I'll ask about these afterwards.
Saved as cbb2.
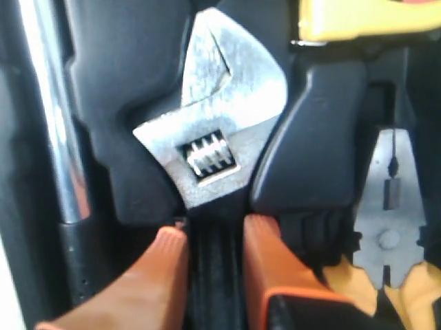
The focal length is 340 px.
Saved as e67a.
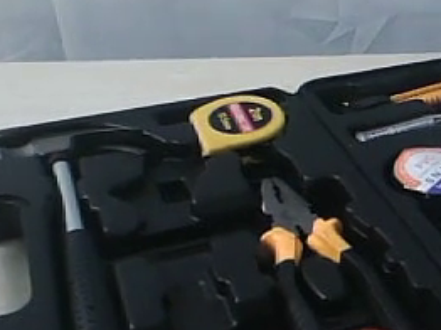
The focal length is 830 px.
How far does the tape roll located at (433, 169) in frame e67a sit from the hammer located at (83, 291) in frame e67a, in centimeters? 20.1 cm
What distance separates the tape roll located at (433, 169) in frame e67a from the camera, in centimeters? 45.8 cm
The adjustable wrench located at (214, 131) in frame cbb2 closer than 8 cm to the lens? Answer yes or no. no
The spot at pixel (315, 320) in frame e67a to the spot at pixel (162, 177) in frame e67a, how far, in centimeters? 15.8 cm
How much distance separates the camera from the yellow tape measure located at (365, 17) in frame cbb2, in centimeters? 9.2 cm
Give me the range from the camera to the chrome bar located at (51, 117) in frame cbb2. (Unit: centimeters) 10.0 cm
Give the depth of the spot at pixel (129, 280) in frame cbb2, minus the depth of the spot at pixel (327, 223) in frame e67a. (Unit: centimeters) -35.3 cm
